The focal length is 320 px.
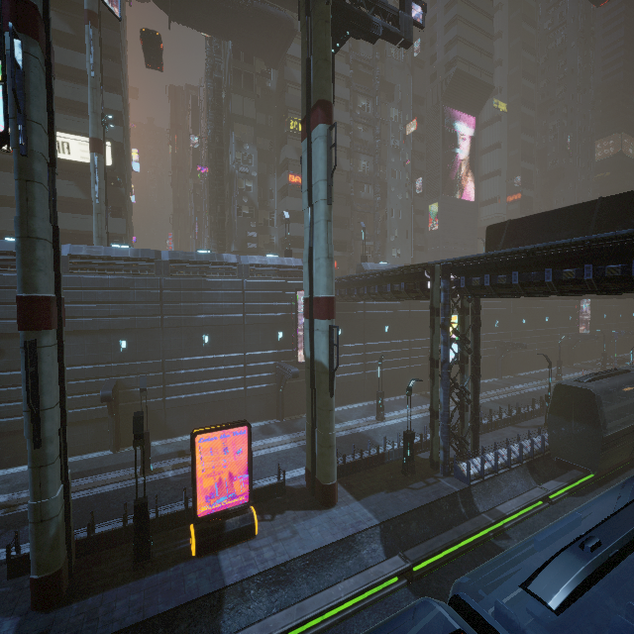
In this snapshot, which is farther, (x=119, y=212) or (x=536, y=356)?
(x=536, y=356)

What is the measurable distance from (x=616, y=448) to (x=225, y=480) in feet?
75.1

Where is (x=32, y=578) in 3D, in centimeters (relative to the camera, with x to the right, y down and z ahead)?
(-910, 834, 1013)

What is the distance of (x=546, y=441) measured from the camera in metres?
21.3

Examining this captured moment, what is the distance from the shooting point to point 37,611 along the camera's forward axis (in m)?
10.3

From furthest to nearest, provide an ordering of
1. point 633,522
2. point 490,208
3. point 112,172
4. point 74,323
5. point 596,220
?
point 490,208 > point 112,172 > point 74,323 > point 596,220 > point 633,522

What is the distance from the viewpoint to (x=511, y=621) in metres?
5.82

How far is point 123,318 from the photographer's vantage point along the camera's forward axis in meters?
22.0

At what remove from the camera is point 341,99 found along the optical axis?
4081 centimetres

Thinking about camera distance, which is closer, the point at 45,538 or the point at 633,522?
the point at 633,522

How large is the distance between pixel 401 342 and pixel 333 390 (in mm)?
20565

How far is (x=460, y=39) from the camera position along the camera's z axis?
159 feet

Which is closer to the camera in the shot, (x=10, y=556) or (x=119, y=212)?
(x=10, y=556)

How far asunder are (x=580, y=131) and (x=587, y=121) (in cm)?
516

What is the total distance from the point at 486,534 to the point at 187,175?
81430 millimetres

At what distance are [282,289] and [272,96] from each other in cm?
2796

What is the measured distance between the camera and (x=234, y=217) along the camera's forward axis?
119 ft

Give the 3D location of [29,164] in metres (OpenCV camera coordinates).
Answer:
(-8.90, -4.70, 9.80)

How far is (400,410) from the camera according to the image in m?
29.2

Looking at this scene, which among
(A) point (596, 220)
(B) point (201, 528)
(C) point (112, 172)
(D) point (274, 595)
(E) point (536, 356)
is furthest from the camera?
(E) point (536, 356)

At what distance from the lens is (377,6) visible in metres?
17.2

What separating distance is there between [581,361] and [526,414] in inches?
1428

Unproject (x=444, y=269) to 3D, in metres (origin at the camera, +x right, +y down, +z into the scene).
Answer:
(7.03, -2.60, 17.50)
